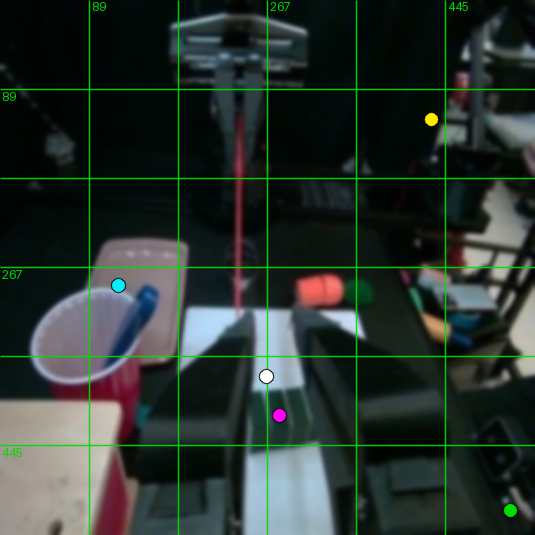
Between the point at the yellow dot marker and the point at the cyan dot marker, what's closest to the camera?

The point at the cyan dot marker, I think.

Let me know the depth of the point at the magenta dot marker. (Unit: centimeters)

I'd say 36.4 centimetres.

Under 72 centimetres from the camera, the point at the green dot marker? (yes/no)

yes

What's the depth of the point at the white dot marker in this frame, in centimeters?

The depth is 44.9 centimetres.

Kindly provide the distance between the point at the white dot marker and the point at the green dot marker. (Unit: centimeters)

That's roughly 31.3 centimetres.

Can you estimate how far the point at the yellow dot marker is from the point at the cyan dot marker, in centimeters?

About 77.3 centimetres, straight-line.

